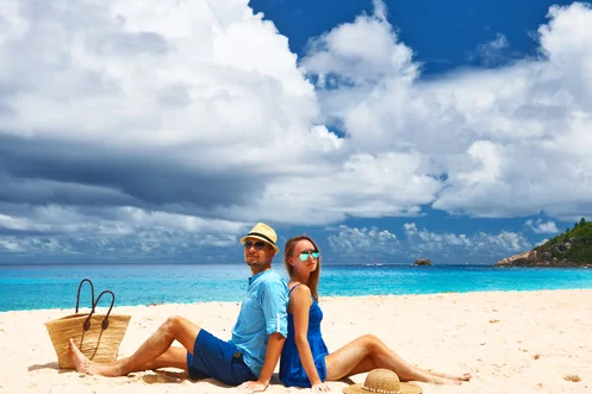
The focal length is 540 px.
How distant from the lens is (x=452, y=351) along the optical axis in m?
8.26

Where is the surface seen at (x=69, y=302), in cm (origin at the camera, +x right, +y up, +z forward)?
(-1258, -591, 2976)

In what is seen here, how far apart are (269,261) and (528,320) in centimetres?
796

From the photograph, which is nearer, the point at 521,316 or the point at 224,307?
the point at 521,316

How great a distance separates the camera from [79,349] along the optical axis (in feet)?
20.4

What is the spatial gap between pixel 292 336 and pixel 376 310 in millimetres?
9443

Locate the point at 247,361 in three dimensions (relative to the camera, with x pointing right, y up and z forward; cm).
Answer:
(-49, -164, 538)

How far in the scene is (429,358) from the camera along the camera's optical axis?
786 centimetres

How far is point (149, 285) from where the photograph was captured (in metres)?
51.5

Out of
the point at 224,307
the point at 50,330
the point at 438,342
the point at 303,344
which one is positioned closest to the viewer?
the point at 303,344

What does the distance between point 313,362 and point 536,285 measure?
46.8 metres

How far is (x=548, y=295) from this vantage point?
66.4 ft

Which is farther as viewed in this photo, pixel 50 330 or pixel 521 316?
pixel 521 316

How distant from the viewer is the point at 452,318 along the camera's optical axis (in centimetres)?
1217

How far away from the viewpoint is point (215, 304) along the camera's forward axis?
16.8 metres

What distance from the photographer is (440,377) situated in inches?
234

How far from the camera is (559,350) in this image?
7760 millimetres

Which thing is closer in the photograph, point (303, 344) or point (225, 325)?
point (303, 344)

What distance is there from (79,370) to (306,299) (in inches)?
111

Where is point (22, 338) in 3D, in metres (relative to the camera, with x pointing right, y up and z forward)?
(-4.61, -2.39, 8.99)

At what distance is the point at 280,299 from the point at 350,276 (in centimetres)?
7258

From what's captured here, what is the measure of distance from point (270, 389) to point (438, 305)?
11154 mm

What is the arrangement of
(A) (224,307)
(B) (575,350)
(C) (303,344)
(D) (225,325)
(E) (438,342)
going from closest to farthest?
(C) (303,344) → (B) (575,350) → (E) (438,342) → (D) (225,325) → (A) (224,307)
